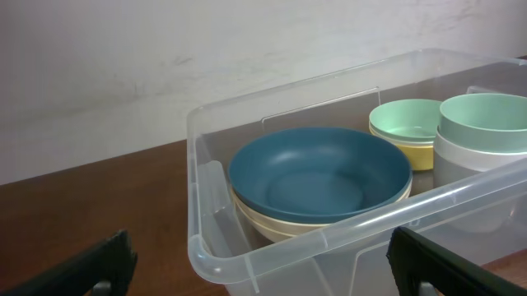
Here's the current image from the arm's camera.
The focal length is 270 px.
[request] How far left or right of the fingertips is the mint green bowl @ (483, 117) in millimetres?
[reply] right by 214
[request] Side of the container @ (434, 82) with respect to the end effector: left or right?
[reply] right
[request] On which side, left or right, of the fingers is the blue bowl @ (314, 175)?
[reply] right
[request] How far ahead of the fingertips is the mint green bowl @ (483, 117), measured along the gripper's pointing direction in millimetres? Leave out the unit.
[reply] 174
[request] The yellow bowl @ (417, 152), relative to the gripper: left side or right side?
[reply] right
[request] Estimate how much forward motion is left before the fingertips come level with the blue bowl @ (314, 175). [millimetres] Leave out the unit.
[reply] 246
